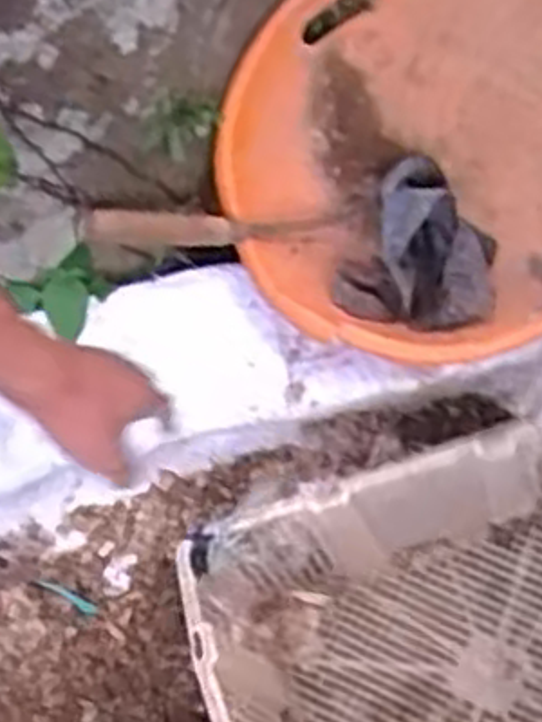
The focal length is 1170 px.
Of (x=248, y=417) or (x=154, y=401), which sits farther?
(x=248, y=417)

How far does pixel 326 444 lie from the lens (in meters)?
1.22

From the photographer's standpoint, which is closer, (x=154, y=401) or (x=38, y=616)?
(x=154, y=401)

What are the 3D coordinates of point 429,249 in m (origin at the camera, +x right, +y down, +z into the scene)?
(0.157, -0.110, 1.156)

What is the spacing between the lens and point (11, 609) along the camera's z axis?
4.164 ft

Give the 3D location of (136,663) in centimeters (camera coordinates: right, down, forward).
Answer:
(-14.1, 31.9, 123.6)

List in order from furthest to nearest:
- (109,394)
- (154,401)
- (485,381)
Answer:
(485,381) → (154,401) → (109,394)

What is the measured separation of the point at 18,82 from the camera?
970 millimetres

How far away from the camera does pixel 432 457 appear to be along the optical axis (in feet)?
3.57

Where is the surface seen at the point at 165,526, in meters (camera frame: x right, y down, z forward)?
(-0.111, 0.176, 1.251)

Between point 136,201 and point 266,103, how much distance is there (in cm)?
20.3

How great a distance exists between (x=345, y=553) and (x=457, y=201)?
38.4 cm

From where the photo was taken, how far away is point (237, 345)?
1196 millimetres

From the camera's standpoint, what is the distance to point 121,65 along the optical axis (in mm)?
1039

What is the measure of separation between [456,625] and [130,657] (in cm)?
34.4

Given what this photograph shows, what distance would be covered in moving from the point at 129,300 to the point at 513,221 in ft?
1.30

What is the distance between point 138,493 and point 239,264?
0.27 m

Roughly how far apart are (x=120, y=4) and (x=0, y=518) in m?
0.57

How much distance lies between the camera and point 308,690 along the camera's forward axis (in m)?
1.18

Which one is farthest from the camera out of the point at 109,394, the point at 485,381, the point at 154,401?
the point at 485,381

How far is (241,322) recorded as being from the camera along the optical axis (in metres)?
1.20

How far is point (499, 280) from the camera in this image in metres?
1.19
